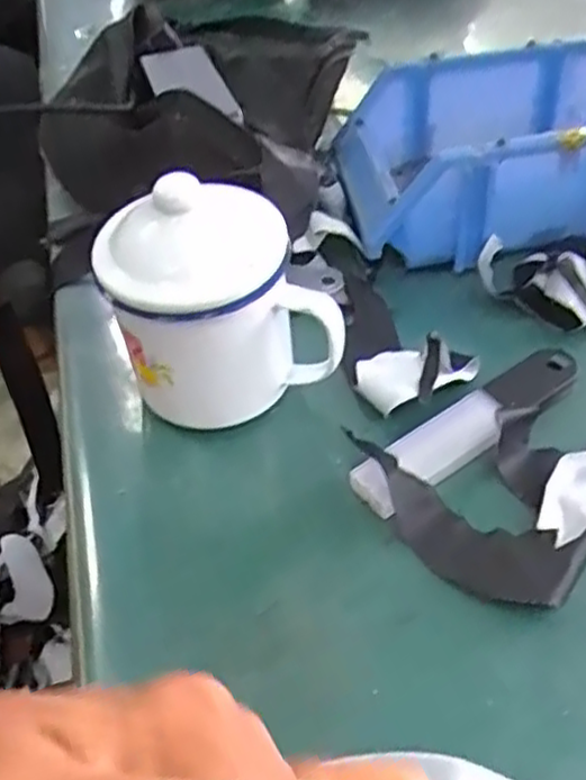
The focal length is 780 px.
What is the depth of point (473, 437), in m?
0.359
